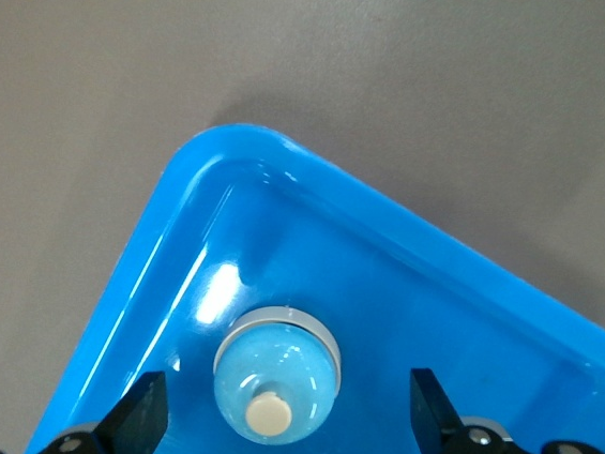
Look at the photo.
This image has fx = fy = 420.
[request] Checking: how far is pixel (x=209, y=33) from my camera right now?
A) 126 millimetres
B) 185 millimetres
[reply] B
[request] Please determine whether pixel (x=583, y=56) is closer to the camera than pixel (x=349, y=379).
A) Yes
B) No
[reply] A
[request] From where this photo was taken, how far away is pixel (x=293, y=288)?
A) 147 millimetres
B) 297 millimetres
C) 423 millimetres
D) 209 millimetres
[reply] D
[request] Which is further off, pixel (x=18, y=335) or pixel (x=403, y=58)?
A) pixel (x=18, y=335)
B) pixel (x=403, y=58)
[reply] A
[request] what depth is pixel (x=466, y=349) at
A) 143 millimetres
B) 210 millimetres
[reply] B
